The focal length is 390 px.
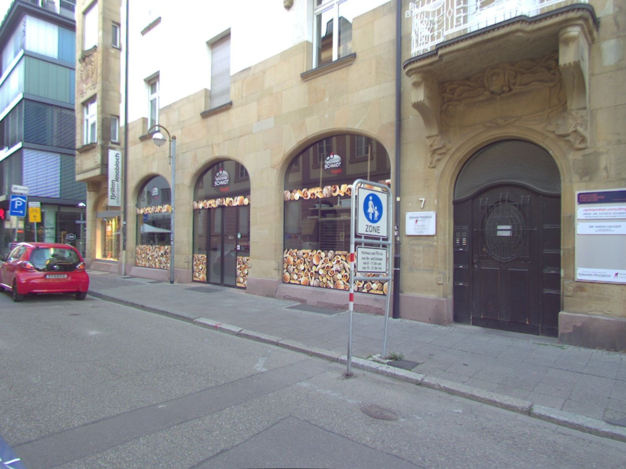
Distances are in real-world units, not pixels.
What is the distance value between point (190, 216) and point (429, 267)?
7.95 m

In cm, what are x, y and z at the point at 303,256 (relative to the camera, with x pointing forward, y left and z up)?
(903, 22, -50)

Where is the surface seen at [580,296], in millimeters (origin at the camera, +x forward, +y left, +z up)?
(5516, -3617, -815)

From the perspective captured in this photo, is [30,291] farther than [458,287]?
Yes

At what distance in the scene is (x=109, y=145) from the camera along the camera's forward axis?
15.1m

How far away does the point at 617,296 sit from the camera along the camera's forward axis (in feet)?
17.2

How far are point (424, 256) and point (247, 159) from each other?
5.38m

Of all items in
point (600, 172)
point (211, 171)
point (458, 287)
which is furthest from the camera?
point (211, 171)

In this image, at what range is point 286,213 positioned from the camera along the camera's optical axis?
9520 millimetres

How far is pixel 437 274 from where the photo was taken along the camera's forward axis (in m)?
6.81

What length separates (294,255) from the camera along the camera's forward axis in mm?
9148

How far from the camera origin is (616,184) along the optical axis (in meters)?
5.26

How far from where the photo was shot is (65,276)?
31.4 feet

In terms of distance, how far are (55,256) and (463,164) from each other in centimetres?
1047

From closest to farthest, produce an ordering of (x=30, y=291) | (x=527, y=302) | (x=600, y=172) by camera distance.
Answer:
(x=600, y=172) → (x=527, y=302) → (x=30, y=291)

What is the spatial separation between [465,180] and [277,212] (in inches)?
165

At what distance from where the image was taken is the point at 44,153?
26281 millimetres

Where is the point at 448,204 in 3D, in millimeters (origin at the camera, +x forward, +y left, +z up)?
(6751, -2285, 489)

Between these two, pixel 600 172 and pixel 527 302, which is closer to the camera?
pixel 600 172

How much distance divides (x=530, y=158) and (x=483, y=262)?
6.09m

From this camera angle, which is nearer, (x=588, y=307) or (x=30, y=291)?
(x=588, y=307)

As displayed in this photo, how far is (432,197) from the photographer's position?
687 cm

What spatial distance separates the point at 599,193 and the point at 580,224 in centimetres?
44
